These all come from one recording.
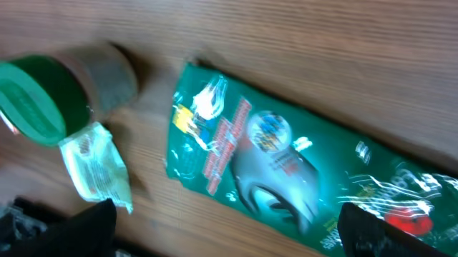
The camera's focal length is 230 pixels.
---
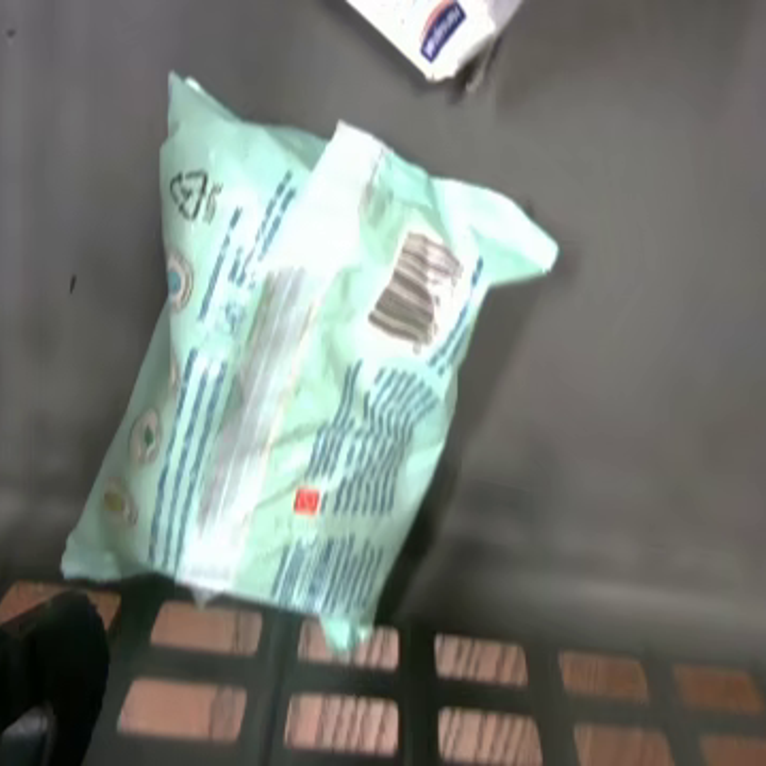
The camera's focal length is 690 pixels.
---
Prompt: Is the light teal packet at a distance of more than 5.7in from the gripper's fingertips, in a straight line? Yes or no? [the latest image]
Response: No

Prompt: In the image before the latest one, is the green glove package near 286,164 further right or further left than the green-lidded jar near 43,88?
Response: right

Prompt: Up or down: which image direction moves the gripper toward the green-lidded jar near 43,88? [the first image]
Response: up

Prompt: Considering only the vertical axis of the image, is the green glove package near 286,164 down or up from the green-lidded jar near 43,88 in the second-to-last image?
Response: down

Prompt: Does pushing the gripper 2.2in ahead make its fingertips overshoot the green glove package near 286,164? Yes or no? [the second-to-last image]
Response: No

